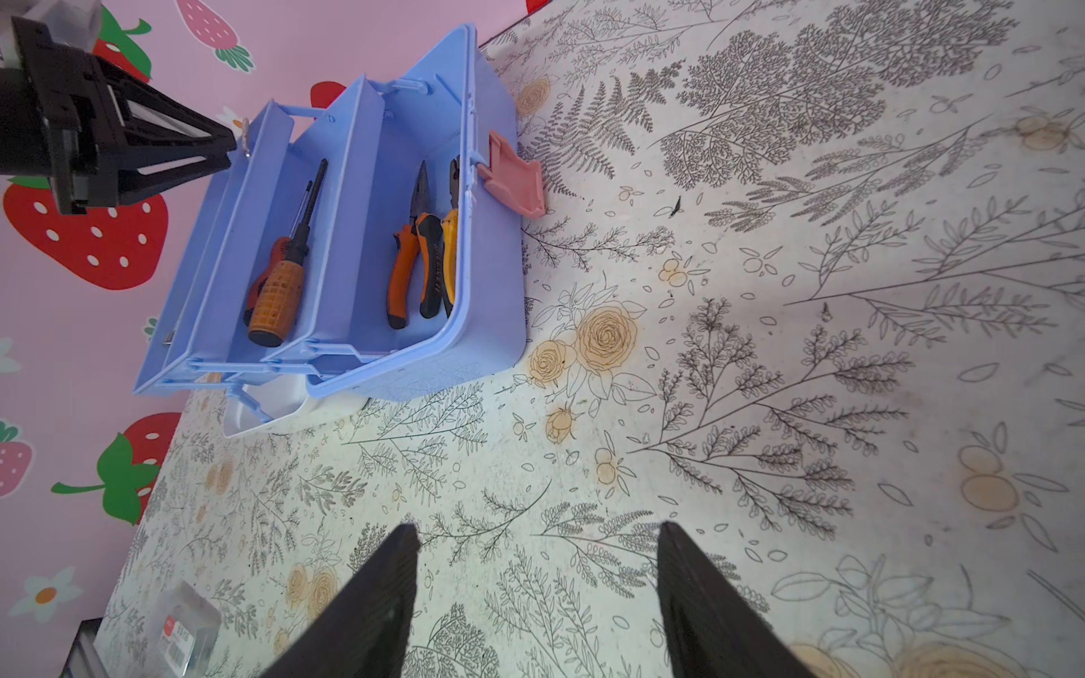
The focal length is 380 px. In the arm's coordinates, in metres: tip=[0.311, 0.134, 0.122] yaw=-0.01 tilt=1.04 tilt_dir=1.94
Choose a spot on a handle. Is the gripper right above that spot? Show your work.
Handle: pixel (404, 238)
Going straight down, the gripper lands at: (661, 539)
Error right in the picture ≈ -0.192 m
Error up in the picture ≈ 0.233 m
Picture right, in the arm's axes = (cos(yaw), sin(yaw)) = (cos(-0.01), sin(-0.01)) = (1.000, -0.010)
Picture up, in the arm's axes = (-sin(yaw), cos(yaw)) = (0.010, 1.000)
Move = error right × picture right + error up × picture up = -0.192 × (1.000, -0.010) + 0.233 × (0.010, 1.000) = (-0.190, 0.235) m
Goal = tip + move = (0.311, 0.134) + (-0.190, 0.235) = (0.121, 0.369) m
Distance to move = √((-0.190)² + 0.235²) = 0.302 m
Lined up (within 0.02 m)? 0.302 ≥ 0.02, so no
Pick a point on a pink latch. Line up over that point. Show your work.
Pink latch: pixel (514, 177)
Going straight down, the gripper lands at: (661, 539)
Error right in the picture ≈ -0.063 m
Error up in the picture ≈ 0.224 m
Picture right, in the arm's axes = (cos(yaw), sin(yaw)) = (cos(-0.01), sin(-0.01)) = (1.000, -0.010)
Picture up, in the arm's axes = (-sin(yaw), cos(yaw)) = (0.010, 1.000)
Move = error right × picture right + error up × picture up = -0.063 × (1.000, -0.010) + 0.224 × (0.010, 1.000) = (-0.061, 0.225) m
Goal = tip + move = (0.311, 0.134) + (-0.061, 0.225) = (0.250, 0.359) m
Distance to move = √((-0.061)² + 0.225²) = 0.233 m
Lined up already (within 0.02 m)? 0.233 ≥ 0.02, so no
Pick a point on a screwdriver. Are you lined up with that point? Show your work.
Screwdriver: pixel (280, 295)
Going straight down, the gripper lands at: (661, 539)
Error right in the picture ≈ -0.235 m
Error up in the picture ≈ 0.156 m
Picture right, in the arm's axes = (cos(yaw), sin(yaw)) = (cos(-0.01), sin(-0.01)) = (1.000, -0.010)
Picture up, in the arm's axes = (-sin(yaw), cos(yaw)) = (0.010, 1.000)
Move = error right × picture right + error up × picture up = -0.235 × (1.000, -0.010) + 0.156 × (0.010, 1.000) = (-0.233, 0.158) m
Goal = tip + move = (0.311, 0.134) + (-0.233, 0.158) = (0.078, 0.292) m
Distance to move = √((-0.233)² + 0.158²) = 0.282 m
Lined up (within 0.02 m)? 0.282 ≥ 0.02, so no
